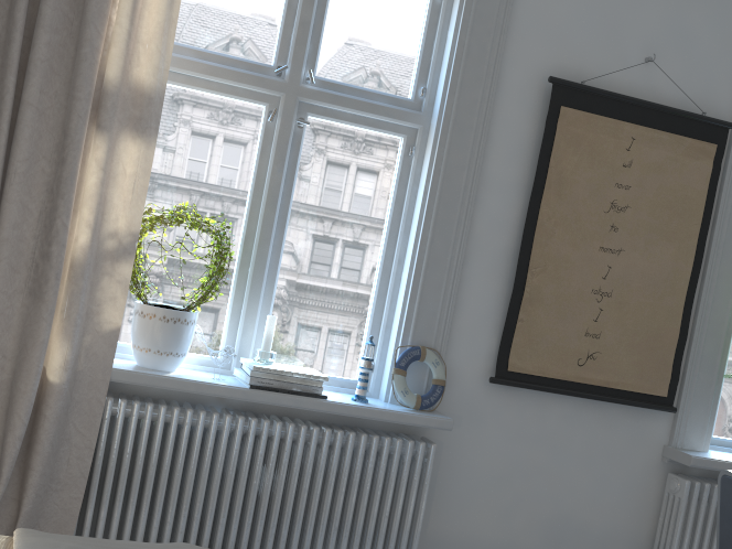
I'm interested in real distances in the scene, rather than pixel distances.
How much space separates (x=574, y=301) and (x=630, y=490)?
0.79m

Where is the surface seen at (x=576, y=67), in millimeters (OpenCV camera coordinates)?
(774, -761, 3660)

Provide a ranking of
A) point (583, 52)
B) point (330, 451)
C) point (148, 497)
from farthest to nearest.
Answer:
point (583, 52) → point (330, 451) → point (148, 497)

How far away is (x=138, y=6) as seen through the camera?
298 cm

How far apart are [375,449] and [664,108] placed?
167 cm

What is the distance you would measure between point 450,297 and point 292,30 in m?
1.10

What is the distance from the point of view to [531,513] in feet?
12.1

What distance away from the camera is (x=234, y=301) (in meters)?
3.44

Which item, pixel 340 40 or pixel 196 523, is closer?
pixel 196 523

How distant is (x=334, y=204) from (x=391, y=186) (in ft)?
0.75

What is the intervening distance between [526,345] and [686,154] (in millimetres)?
956

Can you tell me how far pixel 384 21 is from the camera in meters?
3.58

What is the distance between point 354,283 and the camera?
3590mm

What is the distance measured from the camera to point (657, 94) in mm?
3760

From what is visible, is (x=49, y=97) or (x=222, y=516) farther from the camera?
(x=222, y=516)

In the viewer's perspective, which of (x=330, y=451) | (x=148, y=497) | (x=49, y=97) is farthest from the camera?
(x=330, y=451)

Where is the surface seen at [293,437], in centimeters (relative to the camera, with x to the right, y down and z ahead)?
(-25, 56, 332)

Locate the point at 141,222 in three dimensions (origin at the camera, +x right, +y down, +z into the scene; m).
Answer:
(-0.70, -0.16, 3.04)

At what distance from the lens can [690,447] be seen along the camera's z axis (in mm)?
3852

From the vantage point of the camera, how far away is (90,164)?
295cm

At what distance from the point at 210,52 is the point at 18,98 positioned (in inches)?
28.0

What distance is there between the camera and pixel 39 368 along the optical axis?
9.45 ft
